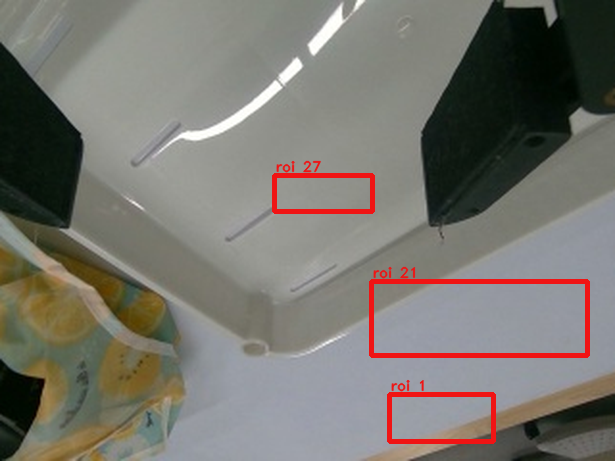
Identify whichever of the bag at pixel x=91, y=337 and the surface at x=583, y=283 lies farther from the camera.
The surface at x=583, y=283.
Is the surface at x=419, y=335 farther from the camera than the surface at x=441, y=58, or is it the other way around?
The surface at x=419, y=335.
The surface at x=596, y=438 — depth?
Approx. 1526 mm.
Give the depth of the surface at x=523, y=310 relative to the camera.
Approx. 284 mm.
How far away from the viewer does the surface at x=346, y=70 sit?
Approx. 177 mm.
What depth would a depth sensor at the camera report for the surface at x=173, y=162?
Approx. 199 mm.
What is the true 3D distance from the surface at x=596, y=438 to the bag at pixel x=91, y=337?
Approx. 1892 mm.
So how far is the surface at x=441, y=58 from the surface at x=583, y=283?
Approx. 187 mm.
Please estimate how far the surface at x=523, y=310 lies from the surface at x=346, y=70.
Approx. 208 mm.
